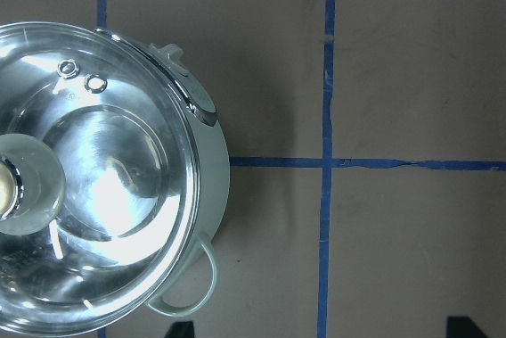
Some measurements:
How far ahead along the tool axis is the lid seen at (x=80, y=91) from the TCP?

20.6 cm

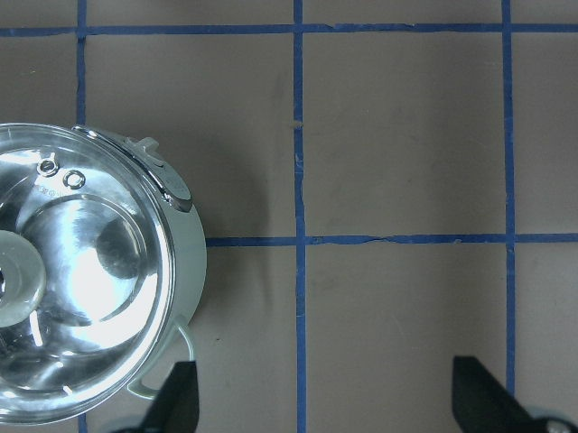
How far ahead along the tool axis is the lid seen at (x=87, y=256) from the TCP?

24.2 cm

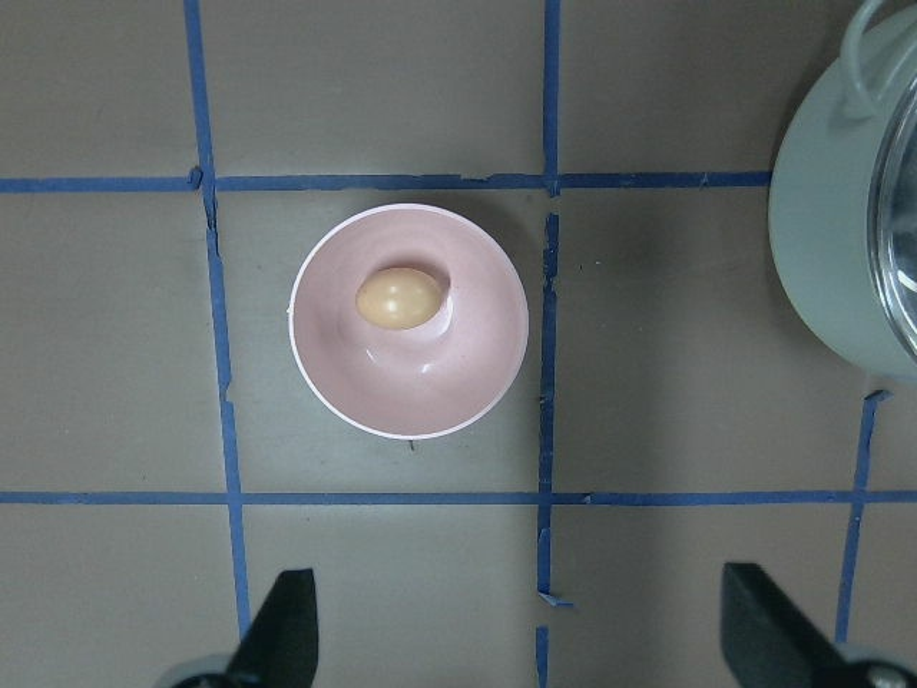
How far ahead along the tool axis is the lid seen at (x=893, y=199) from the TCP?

19.8 cm

